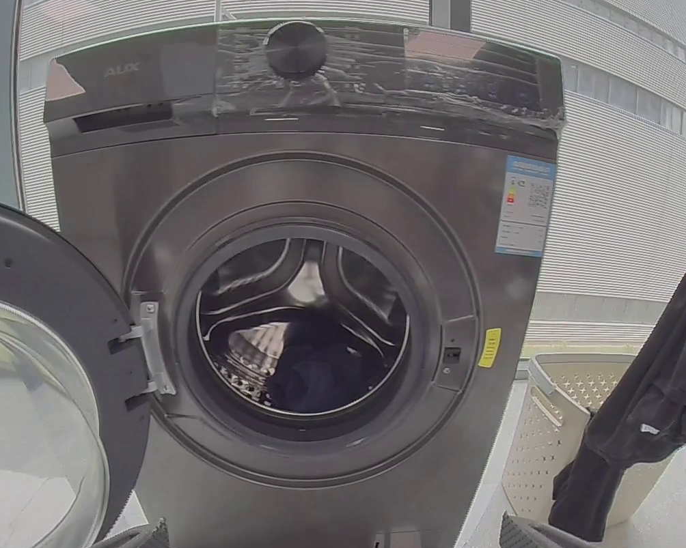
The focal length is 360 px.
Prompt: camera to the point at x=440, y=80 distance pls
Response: From where the picture was taken, the point at x=440, y=80 is about 0.341m away.

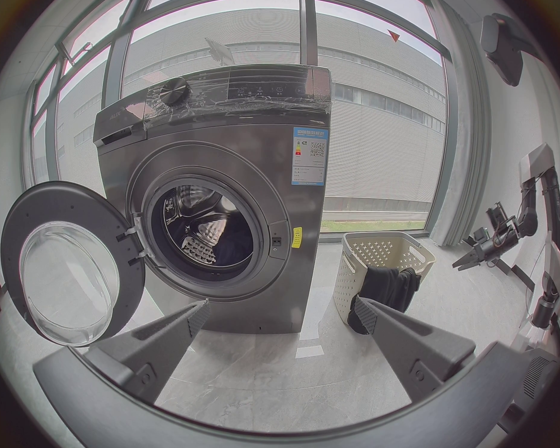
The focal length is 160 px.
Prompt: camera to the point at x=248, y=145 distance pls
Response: From where the picture was taken, the point at x=248, y=145 is about 0.265m away.

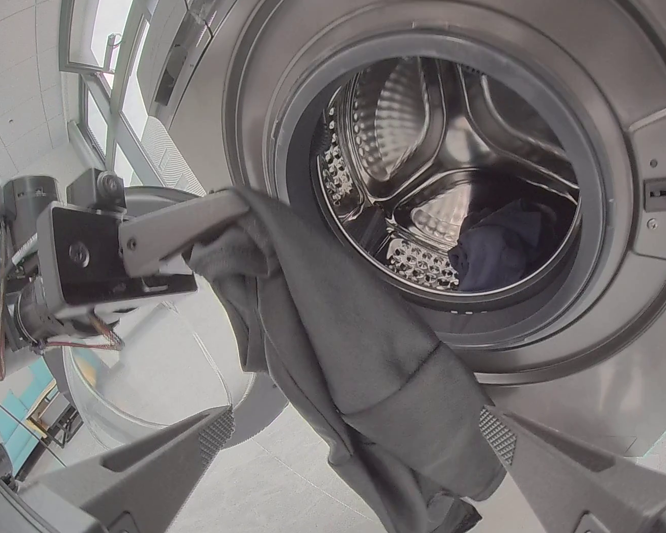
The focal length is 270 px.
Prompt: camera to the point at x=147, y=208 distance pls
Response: From where the picture was taken, the point at x=147, y=208 is about 0.280m away.

